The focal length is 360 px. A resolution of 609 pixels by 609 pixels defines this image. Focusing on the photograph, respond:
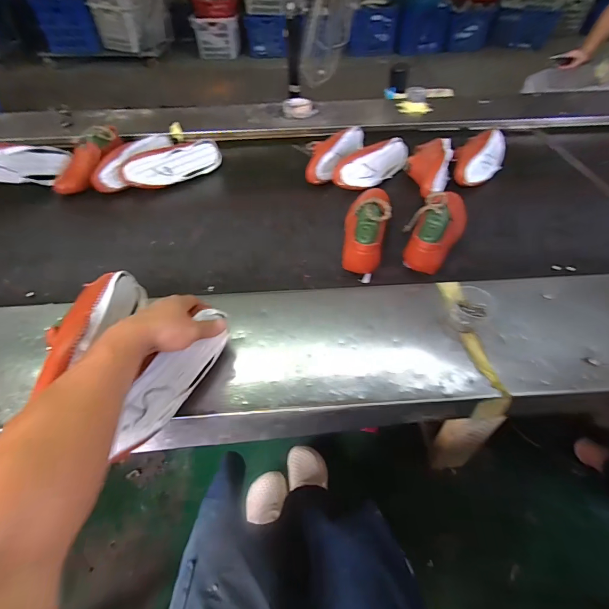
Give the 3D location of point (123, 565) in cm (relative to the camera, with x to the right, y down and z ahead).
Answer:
(-47.1, 67.9, 95.0)

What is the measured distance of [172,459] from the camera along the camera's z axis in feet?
3.70

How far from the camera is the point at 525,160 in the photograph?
3.365 ft

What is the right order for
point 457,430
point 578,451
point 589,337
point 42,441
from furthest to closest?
point 578,451
point 457,430
point 589,337
point 42,441

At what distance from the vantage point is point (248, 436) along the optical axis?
0.49 m

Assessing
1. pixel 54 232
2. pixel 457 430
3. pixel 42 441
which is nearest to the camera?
pixel 42 441

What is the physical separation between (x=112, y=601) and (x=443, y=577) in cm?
82.6

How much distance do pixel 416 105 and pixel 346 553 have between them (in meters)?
1.23

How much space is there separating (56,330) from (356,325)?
0.43 metres

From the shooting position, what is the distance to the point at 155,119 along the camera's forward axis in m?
1.28

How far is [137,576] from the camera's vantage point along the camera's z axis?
93.9cm

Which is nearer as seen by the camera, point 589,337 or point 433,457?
point 589,337

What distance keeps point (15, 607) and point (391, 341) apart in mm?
475

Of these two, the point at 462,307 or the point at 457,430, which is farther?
the point at 457,430

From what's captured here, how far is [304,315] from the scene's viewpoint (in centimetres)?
60.0

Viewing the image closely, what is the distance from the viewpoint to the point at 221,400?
0.50 m

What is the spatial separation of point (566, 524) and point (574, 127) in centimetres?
116.5

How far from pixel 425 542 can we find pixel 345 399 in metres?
0.72

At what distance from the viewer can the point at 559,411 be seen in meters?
1.10

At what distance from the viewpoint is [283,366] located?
0.53 meters

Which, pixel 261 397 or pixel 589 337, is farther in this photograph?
pixel 589 337

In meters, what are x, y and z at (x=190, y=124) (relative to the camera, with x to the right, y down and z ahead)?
(-0.360, -0.569, 1.152)

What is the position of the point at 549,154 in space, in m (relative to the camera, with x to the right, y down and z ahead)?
(0.698, -0.429, 1.041)
